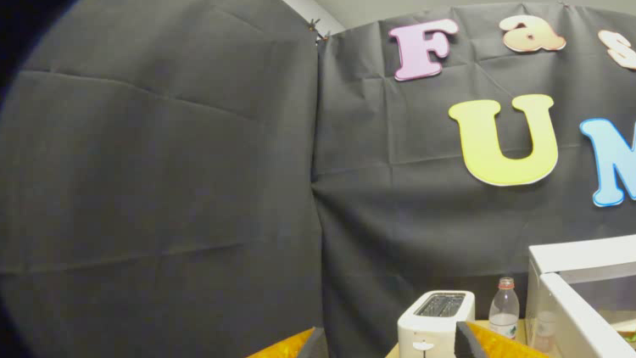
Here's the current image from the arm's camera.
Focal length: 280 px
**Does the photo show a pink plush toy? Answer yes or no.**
No.

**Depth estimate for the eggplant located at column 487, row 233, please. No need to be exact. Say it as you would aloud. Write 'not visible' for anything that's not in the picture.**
not visible

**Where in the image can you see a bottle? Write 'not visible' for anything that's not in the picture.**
column 503, row 308

